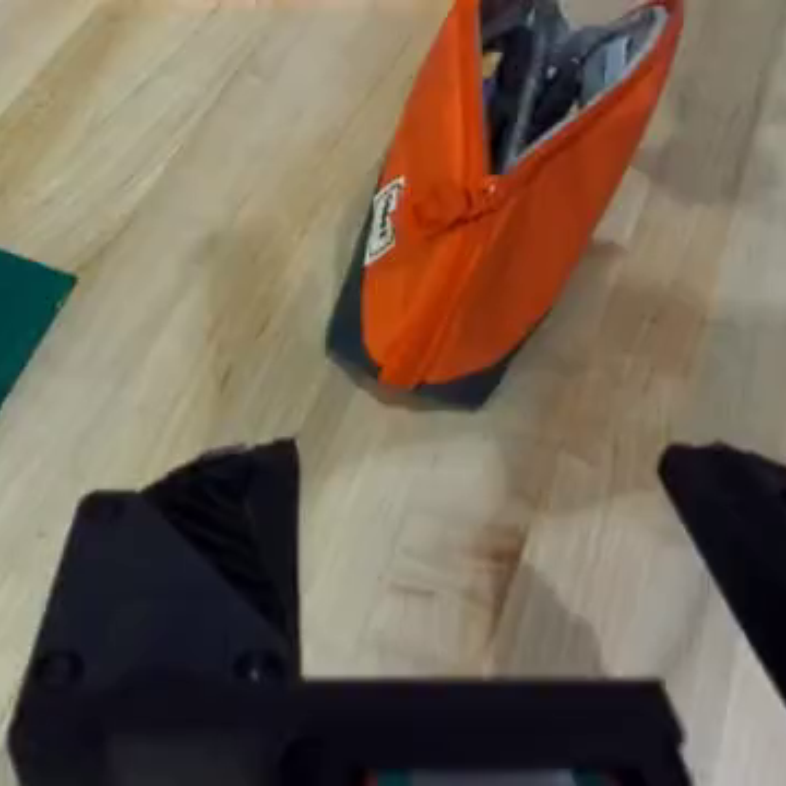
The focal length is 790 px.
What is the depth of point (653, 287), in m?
0.392
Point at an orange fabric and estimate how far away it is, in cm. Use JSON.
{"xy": [494, 230], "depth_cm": 28.9}
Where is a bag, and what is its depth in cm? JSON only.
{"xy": [557, 151], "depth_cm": 30.2}
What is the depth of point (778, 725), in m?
0.305
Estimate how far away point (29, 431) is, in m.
0.335
